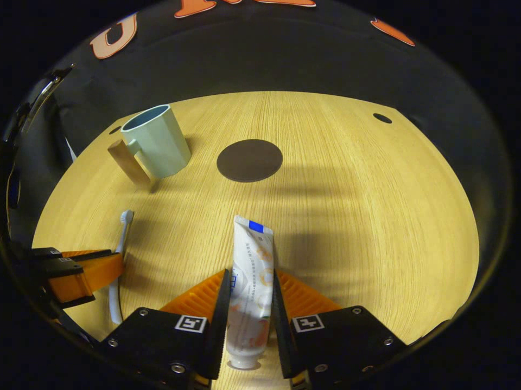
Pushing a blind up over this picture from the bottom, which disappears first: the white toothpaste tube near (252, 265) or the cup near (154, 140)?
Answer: the white toothpaste tube
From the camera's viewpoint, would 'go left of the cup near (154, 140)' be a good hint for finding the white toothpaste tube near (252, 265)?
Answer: no
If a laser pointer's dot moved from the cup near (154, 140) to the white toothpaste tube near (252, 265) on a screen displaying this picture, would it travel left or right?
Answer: right
